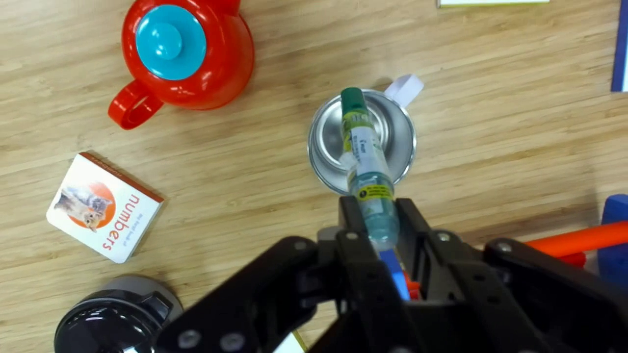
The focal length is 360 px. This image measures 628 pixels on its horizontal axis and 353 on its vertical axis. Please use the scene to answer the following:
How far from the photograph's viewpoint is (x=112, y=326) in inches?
14.29

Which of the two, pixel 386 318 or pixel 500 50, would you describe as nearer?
pixel 386 318

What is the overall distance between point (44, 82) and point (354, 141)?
0.37 metres

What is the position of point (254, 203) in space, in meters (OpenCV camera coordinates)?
(-0.066, 0.029, 0.403)

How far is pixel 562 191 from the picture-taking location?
38.9 cm

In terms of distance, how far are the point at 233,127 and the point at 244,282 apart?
304mm

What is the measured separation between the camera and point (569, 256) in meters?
0.37

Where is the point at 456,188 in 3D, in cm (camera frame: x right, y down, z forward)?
(15.5, 1.1, 39.1)

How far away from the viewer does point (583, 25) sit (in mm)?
354

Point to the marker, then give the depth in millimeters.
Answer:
[365, 147], 191 millimeters

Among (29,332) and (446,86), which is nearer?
(446,86)

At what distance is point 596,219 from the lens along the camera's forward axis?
39.4cm

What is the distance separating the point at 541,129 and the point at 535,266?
32.5cm

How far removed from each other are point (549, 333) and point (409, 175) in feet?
0.94

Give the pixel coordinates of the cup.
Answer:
(403, 139)

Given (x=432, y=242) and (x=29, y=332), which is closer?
(x=432, y=242)

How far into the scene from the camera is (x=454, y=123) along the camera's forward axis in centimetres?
37.7

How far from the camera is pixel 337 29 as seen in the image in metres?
0.36

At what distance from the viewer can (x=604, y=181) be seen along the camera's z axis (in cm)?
38.5
